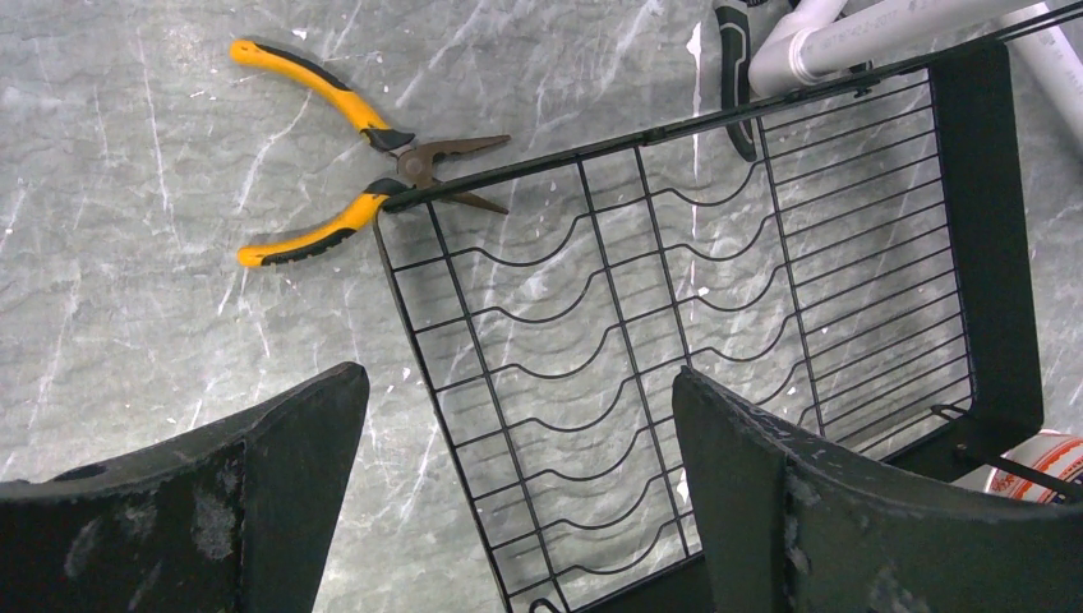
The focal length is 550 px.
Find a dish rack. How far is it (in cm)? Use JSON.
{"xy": [787, 273], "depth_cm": 40.0}
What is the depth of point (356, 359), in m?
0.321
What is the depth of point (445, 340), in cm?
33.3
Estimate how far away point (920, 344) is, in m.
0.444
